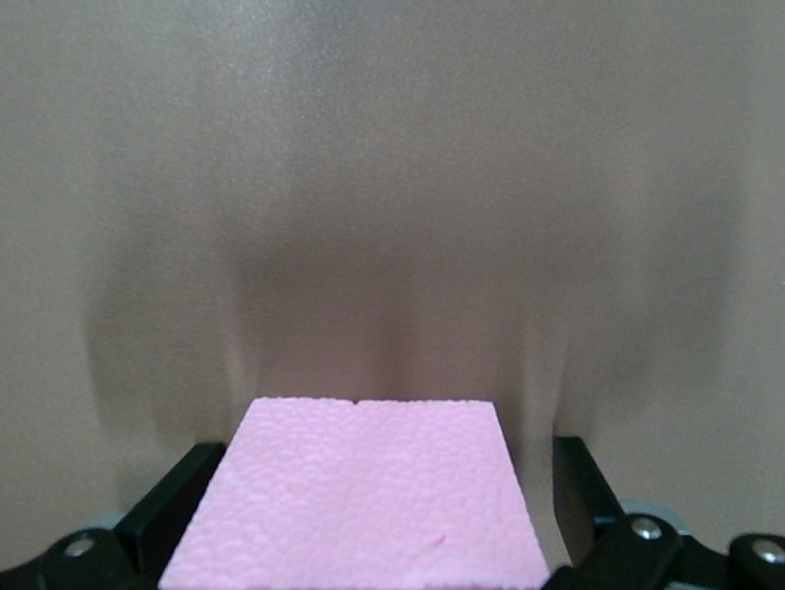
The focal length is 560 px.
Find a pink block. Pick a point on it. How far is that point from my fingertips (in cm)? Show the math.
Where the fingertips would meet: pixel (389, 448), depth ≈ 16.4 cm
Pink block: pixel (338, 495), depth ≈ 10.4 cm
Ahead = object depth − fingertip depth = 10.4 − 16.4 = -6.0 cm
Right of the fingertips ≈ -0.6 cm
Down from the fingertips ≈ -1.3 cm
Straight-line distance = √(ahead² + right² + down²) = √((-6.0)² + (-0.6)² + (-1.3)²) = 6.2 cm
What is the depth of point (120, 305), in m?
0.133
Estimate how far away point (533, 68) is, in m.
0.128
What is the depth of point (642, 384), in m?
0.145
